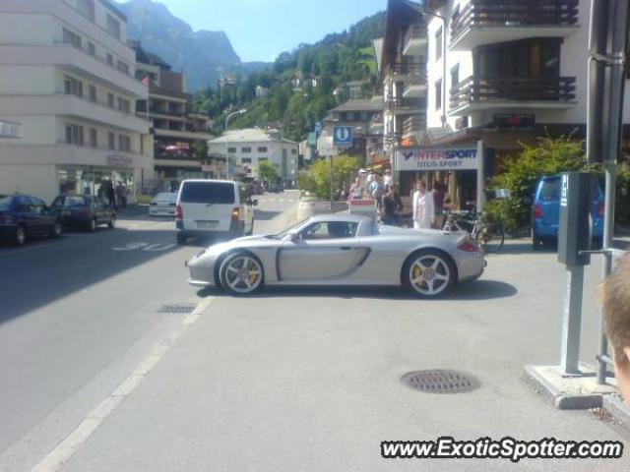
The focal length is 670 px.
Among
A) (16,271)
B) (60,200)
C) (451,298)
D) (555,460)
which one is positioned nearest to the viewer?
(555,460)

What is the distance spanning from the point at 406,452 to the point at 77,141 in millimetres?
42872

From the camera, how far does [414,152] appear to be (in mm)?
16375

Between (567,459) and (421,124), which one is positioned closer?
(567,459)

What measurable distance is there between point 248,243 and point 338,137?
37.8ft

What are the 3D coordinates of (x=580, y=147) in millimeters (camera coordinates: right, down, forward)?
(7204, -2419, 18297)

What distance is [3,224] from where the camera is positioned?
18.7 meters

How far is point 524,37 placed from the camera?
81.8 ft

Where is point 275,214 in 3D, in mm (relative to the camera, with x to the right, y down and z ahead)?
(-2239, -1189, 37844)

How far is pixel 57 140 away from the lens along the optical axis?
4022cm

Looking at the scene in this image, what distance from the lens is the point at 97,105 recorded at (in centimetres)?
4428

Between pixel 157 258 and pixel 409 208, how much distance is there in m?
12.3

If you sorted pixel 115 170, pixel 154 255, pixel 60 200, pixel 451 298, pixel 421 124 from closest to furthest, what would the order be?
pixel 451 298 < pixel 154 255 < pixel 60 200 < pixel 421 124 < pixel 115 170

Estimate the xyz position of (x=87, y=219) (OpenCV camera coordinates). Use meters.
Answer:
(-8.17, -0.58, 24.16)

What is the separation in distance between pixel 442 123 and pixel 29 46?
957 inches

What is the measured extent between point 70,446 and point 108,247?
14.8 meters

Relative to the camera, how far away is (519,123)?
2428 centimetres

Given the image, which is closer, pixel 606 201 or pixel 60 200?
pixel 606 201

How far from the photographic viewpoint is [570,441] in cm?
434

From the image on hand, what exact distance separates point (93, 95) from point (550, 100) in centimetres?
3270

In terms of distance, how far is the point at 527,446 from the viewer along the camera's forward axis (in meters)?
4.25

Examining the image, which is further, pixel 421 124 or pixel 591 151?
pixel 421 124

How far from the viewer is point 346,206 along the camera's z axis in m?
27.0
